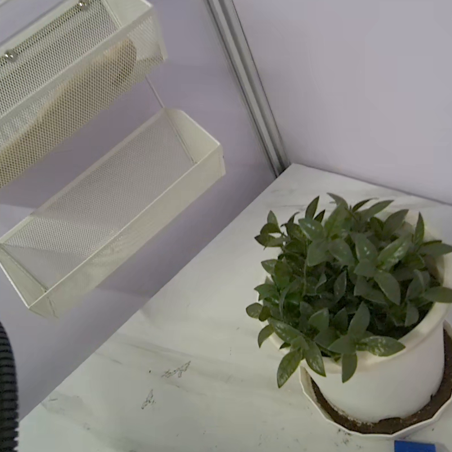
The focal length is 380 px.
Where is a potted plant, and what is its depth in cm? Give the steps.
Position in the image: (357, 293)
Opposite edges: (258, 295), (443, 320)
Size in the image = √((443 − 258)² + (320 − 295)²) = 187 px
Real size ≈ 13.7 cm
Depth = focal length × real size ÷ size in the image = 380 × 13.7 ÷ 187 = 27.8 cm
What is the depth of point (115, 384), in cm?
58.9
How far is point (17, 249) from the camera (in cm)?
55.7
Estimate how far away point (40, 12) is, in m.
0.486
